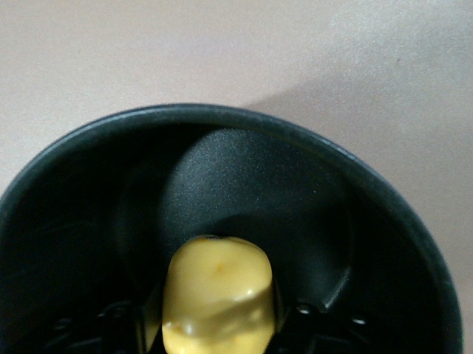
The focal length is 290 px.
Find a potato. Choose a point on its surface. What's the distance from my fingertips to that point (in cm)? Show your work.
Where the fingertips would meet: pixel (219, 282), depth ≈ 16.4 cm
Potato: pixel (216, 296), depth ≈ 12.9 cm
Forward = object depth - fingertip depth = 12.9 - 16.4 = -3.5 cm
Right of the fingertips ≈ 0.1 cm
Down from the fingertips ≈ -0.6 cm
Straight-line distance = √(forward² + right² + down²) = √((-3.5)² + 0.1² + (-0.6)²) = 3.6 cm
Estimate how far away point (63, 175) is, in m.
0.108
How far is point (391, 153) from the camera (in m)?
0.157
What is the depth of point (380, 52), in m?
0.147
